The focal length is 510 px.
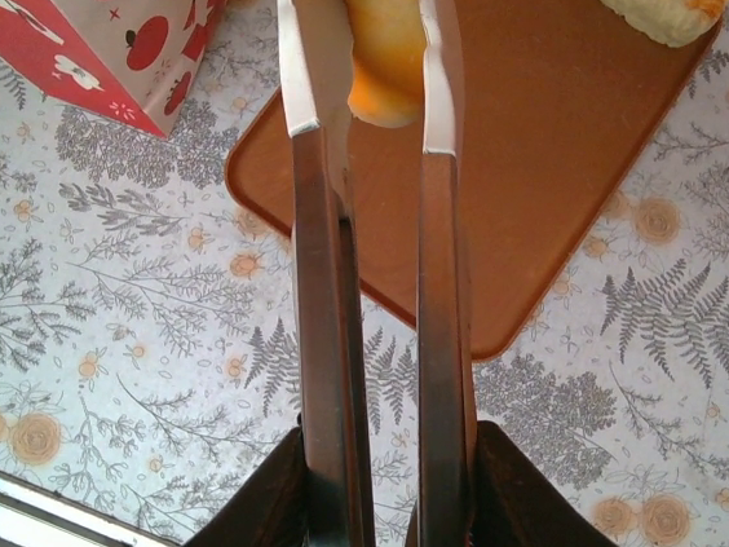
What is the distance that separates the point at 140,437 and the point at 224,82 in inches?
11.64

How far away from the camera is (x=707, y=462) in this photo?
383 millimetres

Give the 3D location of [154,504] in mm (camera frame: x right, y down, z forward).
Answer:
(-162, 178, 388)

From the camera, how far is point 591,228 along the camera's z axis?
395 millimetres

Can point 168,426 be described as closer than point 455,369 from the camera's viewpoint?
No

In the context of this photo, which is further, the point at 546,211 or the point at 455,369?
the point at 546,211

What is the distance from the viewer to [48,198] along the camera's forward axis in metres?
0.417

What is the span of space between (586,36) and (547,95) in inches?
2.49

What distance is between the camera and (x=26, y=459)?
1.292ft

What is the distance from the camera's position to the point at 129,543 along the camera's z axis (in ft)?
1.256

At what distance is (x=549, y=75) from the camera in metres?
0.417

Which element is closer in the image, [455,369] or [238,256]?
[455,369]

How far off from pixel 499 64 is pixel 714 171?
201 millimetres

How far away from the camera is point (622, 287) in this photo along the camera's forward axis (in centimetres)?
40.0

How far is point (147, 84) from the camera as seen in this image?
0.350 meters

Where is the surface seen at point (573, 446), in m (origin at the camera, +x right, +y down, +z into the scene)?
(0.164, 0.136, 0.387)

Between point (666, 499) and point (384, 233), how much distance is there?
0.999ft

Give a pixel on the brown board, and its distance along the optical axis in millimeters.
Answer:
[547, 172], 408 millimeters
